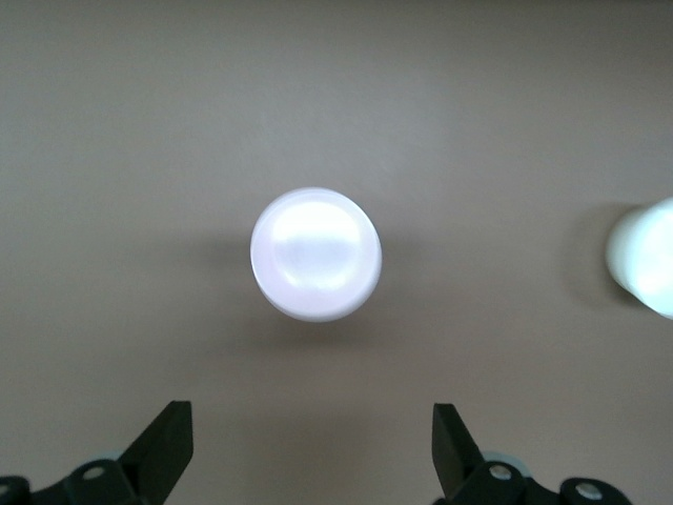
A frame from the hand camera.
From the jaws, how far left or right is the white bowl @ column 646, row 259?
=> 314 mm to the right
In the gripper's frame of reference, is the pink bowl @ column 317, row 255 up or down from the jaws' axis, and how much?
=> 42 mm up
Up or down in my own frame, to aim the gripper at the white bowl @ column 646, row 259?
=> up
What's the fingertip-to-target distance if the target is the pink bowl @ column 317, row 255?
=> 258 mm
